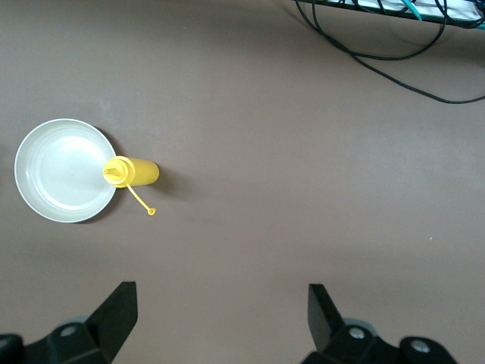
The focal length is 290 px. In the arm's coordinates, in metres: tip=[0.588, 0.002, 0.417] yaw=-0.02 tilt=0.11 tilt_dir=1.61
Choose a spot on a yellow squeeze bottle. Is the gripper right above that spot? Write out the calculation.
Yellow squeeze bottle: pixel (130, 171)
Spot straight below the gripper: (238, 210)
Gap right in the picture ≈ -0.156 m
Gap up in the picture ≈ 0.076 m
Picture right, in the arm's axes = (cos(yaw), sin(yaw)) = (cos(-0.02), sin(-0.02)) = (1.000, -0.020)
Picture up, in the arm's axes = (-sin(yaw), cos(yaw)) = (0.020, 1.000)
Move = gap right × picture right + gap up × picture up = -0.156 × (1.000, -0.020) + 0.076 × (0.020, 1.000) = (-0.154, 0.079) m
New position = tip + move = (0.588, 0.002) + (-0.154, 0.079) = (0.434, 0.081) m
Distance to move = √((-0.154)² + 0.079²) = 0.173 m
Lined up (within 0.02 m)? 0.173 ≥ 0.02, so no
